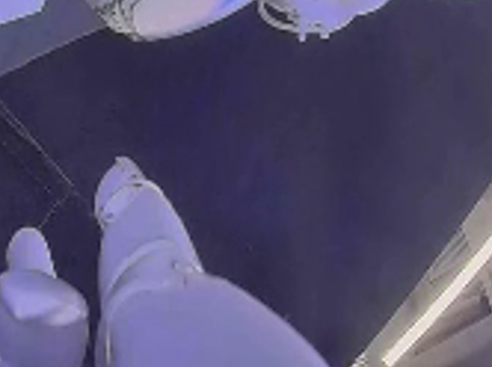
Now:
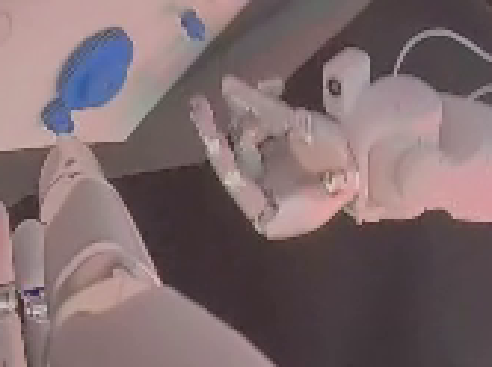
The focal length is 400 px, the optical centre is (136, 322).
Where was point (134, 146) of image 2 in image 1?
[53, 15]
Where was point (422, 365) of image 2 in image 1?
[407, 172]
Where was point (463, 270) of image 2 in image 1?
[438, 68]
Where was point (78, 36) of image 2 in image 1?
out of view
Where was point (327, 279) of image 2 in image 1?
[296, 102]
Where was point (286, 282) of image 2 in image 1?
[253, 114]
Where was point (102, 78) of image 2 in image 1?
out of view
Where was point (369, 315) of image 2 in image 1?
[345, 130]
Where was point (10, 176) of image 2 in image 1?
out of view
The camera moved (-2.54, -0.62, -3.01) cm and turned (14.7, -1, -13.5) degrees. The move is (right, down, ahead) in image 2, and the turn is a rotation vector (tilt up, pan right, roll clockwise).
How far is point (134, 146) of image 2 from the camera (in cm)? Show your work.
Same point in image 1: (53, 15)
Lens distortion: too large to triangulate
Depth by eye ≈ 49.1 cm
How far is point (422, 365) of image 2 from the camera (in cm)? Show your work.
Same point in image 1: (407, 172)
Lens distortion: too large to triangulate
Depth by eye ≈ 90.6 cm
